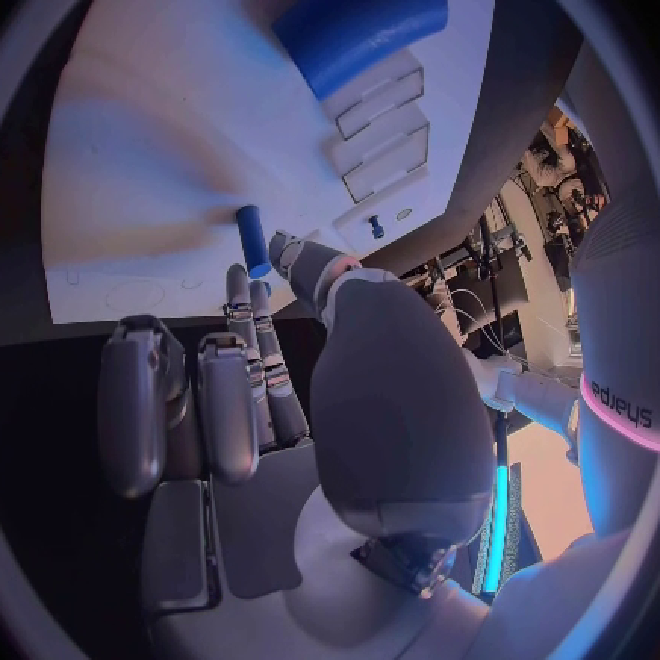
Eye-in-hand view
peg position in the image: (252, 242)
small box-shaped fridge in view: no
